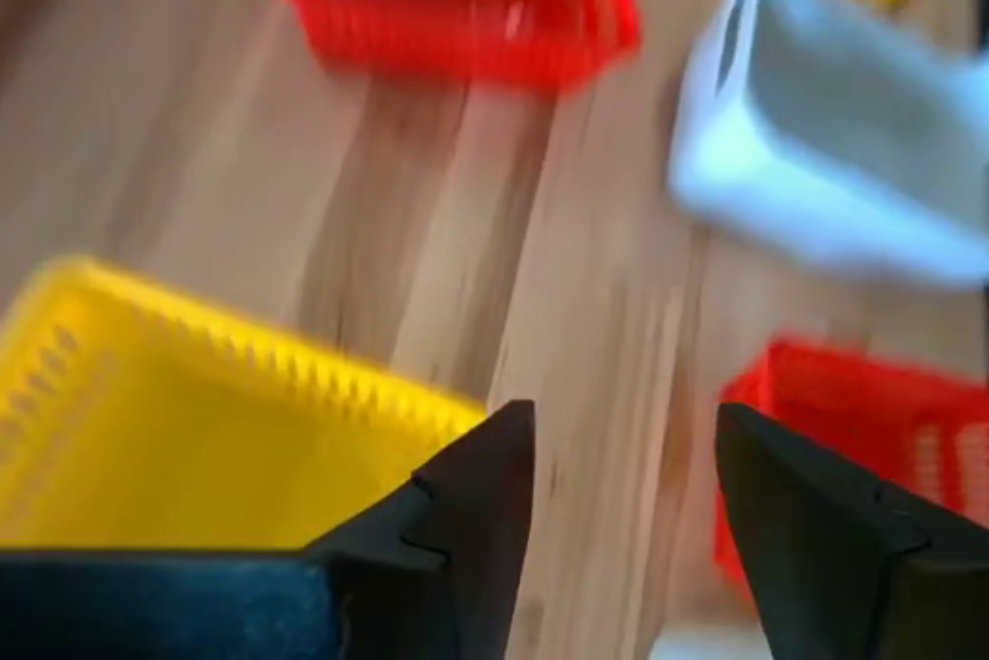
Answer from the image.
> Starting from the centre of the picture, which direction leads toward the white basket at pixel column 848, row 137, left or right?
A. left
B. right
B.
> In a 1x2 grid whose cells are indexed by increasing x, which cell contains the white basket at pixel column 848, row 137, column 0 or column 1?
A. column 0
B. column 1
B.
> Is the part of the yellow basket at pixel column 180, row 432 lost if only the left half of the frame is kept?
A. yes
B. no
B.
